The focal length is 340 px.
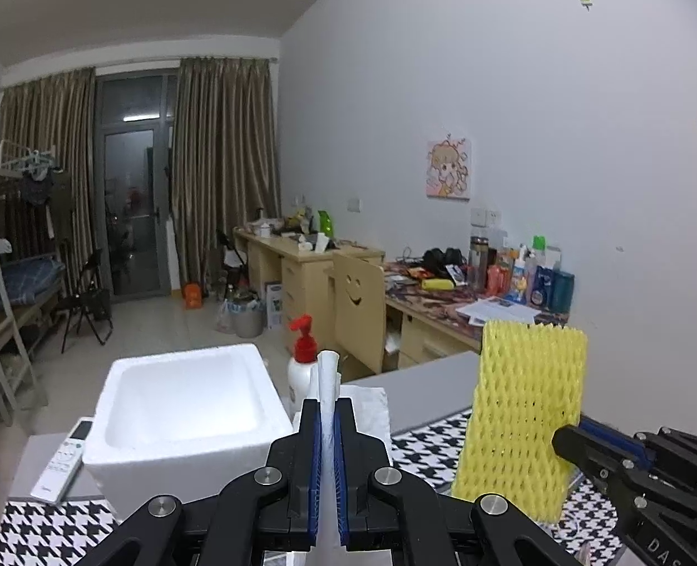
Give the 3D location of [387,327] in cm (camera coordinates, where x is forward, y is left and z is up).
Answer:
(129.3, -14.9, -16.7)

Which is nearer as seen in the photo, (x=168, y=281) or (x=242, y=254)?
(x=242, y=254)

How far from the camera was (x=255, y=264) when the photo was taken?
2.86 m

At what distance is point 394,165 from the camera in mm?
1983

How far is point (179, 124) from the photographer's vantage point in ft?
10.10

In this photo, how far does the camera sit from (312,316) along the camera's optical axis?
1.96m

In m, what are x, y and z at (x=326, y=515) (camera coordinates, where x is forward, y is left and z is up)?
(0.087, 0.006, -0.071)

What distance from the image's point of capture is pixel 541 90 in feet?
3.50

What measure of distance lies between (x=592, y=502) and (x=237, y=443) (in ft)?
1.49

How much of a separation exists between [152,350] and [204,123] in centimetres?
246.0

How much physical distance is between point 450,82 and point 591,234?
101.8 centimetres

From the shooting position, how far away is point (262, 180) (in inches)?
144.71

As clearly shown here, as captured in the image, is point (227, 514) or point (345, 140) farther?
point (345, 140)

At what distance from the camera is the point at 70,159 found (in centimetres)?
250.3

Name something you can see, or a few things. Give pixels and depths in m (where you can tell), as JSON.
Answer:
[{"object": "white foam box", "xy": [187, 411], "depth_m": 0.352}, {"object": "foam net", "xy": [523, 411]}, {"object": "remote control", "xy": [64, 461], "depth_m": 0.296}, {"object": "white paper towel", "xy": [327, 495], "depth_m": 0.090}]

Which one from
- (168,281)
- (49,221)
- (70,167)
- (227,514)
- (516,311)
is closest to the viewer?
(227,514)

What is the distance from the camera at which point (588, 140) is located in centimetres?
94.9

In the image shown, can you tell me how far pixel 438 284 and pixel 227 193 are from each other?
9.726 ft
